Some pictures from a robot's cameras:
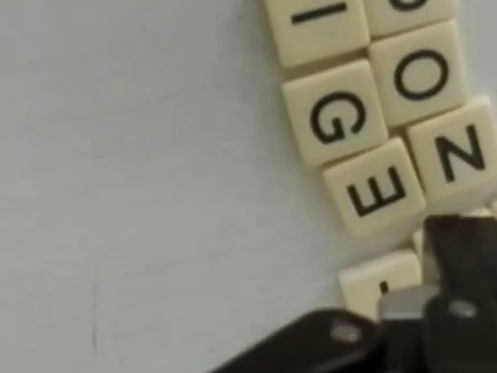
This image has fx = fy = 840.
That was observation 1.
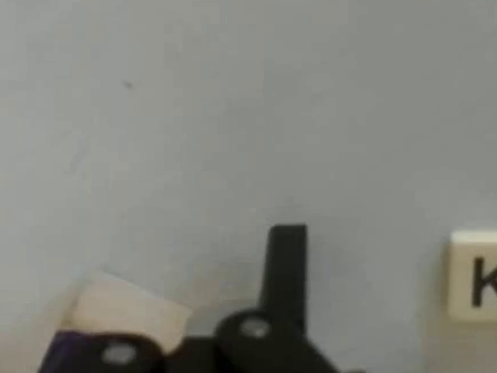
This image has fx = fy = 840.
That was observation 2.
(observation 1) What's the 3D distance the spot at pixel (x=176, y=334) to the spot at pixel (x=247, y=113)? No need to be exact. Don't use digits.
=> Fifty-six millimetres
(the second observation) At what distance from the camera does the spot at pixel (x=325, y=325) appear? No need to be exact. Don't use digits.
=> One hundred seventy-nine millimetres
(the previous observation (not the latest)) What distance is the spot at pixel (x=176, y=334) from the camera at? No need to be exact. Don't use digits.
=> One hundred ninety-five millimetres
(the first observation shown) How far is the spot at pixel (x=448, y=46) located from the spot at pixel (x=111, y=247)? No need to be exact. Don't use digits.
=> Eighty-two millimetres
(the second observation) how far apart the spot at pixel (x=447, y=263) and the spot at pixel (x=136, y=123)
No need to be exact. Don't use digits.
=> Sixty-nine millimetres
